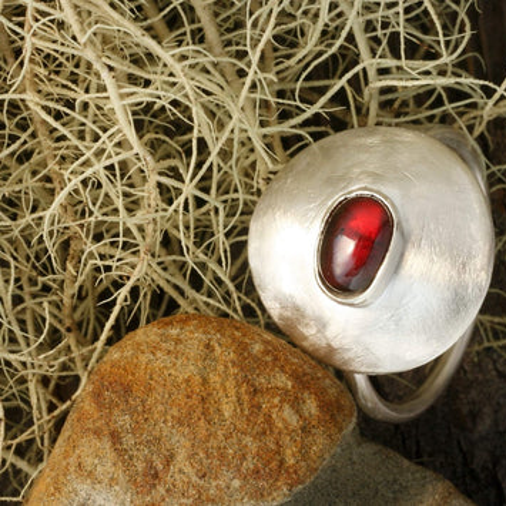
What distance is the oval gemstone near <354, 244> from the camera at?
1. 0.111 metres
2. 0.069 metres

1

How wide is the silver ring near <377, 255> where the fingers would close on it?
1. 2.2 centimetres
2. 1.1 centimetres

1

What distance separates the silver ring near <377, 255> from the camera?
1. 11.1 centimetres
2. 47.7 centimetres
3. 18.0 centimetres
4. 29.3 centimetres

1

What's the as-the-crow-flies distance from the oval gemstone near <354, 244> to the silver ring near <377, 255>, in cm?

0.2 centimetres

